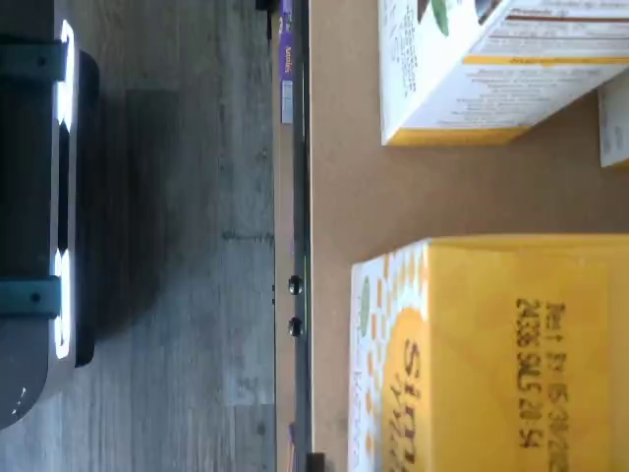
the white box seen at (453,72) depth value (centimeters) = 16.0
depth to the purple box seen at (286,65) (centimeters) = 71.4
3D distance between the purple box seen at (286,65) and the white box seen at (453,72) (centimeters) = 58.5
